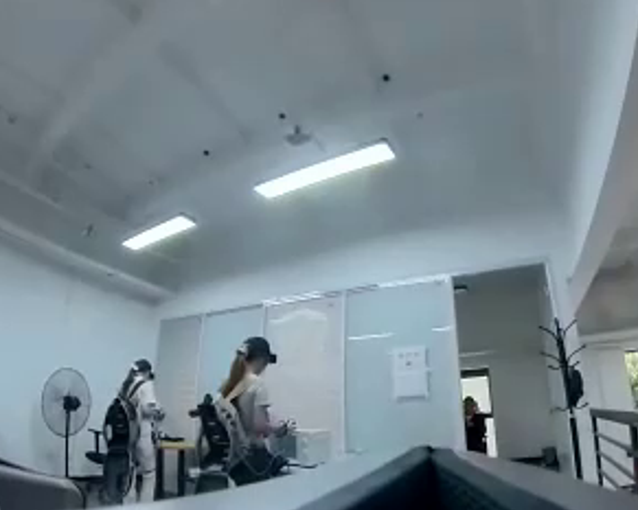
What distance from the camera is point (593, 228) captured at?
161.9 cm

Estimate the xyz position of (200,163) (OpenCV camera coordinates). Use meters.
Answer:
(-1.429, -1.083, 4.091)

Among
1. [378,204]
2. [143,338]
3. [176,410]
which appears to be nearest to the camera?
[378,204]

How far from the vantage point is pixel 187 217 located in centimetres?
351.7

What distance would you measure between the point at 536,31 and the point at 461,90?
0.823 meters

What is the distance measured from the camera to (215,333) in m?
4.565

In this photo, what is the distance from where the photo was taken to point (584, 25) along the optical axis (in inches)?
43.81

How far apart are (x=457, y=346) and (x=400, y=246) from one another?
1.252 m

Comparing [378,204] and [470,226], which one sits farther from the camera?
[378,204]

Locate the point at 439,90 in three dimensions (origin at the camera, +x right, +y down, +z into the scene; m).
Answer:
(0.991, -1.512, 2.723)

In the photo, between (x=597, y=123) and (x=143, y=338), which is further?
(x=143, y=338)

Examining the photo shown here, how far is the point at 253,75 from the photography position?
298.9 cm

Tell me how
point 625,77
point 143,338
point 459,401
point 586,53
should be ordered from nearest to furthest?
point 625,77 → point 586,53 → point 459,401 → point 143,338

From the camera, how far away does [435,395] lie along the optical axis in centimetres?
265.2

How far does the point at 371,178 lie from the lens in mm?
3889

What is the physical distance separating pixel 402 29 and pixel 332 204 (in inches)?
87.48

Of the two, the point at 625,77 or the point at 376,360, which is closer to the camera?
the point at 625,77

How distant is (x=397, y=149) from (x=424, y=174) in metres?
0.456

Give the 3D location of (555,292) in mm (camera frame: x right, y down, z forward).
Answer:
(2025, 299, 2362)

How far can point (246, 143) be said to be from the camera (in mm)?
3747

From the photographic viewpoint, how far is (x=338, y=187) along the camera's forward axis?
405.0cm

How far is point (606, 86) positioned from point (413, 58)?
1.841 metres

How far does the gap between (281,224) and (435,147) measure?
7.336ft
